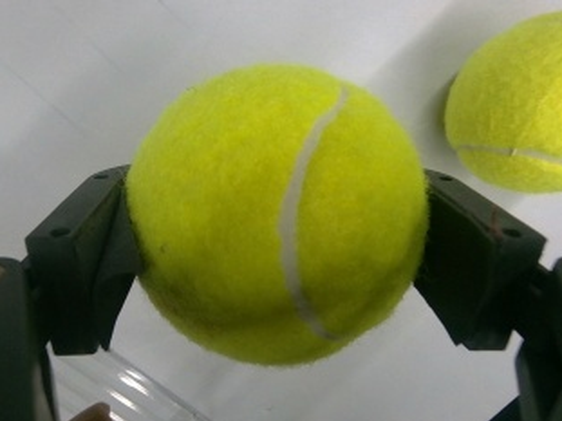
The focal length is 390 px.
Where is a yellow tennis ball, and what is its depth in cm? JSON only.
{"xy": [277, 201], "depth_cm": 7.6}
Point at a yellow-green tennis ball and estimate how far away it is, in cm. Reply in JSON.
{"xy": [541, 102], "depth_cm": 12.5}
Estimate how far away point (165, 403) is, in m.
0.199
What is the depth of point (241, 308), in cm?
8.1
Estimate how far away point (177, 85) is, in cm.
16.1
